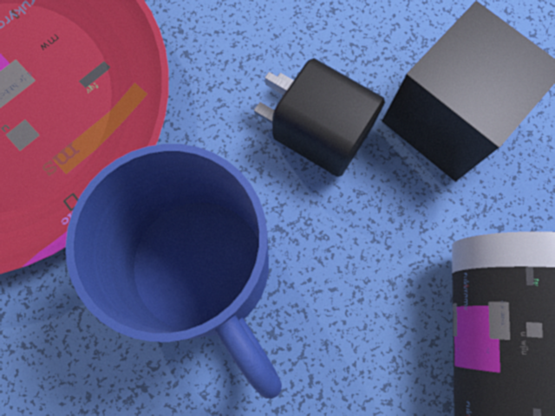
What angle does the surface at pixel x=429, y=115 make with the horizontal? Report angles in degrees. 90
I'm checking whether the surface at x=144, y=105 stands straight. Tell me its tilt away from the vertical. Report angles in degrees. 63
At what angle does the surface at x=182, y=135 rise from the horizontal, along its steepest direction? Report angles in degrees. 0
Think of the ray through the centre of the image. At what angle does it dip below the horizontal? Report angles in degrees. 76
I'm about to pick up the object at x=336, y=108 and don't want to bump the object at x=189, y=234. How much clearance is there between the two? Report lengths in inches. 2
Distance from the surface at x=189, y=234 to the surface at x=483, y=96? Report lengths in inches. 7
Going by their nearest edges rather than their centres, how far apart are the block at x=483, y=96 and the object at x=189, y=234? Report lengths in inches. 4
